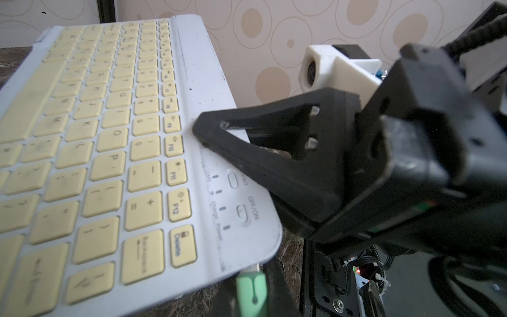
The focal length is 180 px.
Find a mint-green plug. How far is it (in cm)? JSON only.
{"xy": [250, 288], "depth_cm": 6.6}
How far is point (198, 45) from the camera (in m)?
0.16
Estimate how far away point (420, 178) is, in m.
0.05
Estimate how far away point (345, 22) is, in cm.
40.4
